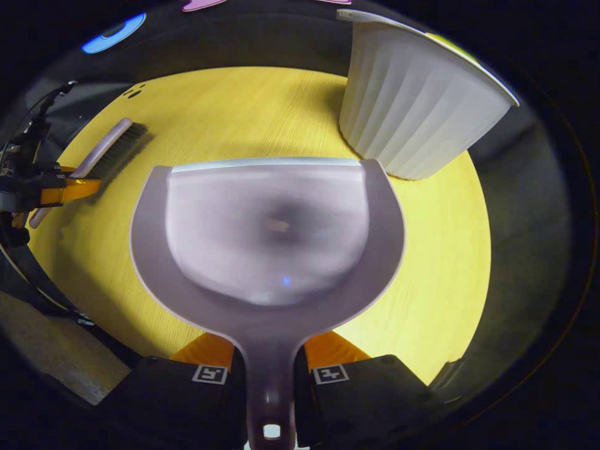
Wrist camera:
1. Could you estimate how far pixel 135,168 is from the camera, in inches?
It's 9.2 in away.
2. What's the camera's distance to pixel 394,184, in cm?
The depth is 26.1 cm.
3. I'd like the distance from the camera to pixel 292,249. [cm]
Roughly 15.6 cm from the viewpoint.
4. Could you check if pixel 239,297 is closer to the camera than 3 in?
No.
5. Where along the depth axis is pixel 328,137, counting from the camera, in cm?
That's 27.8 cm.
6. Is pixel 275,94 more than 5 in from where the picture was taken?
Yes.
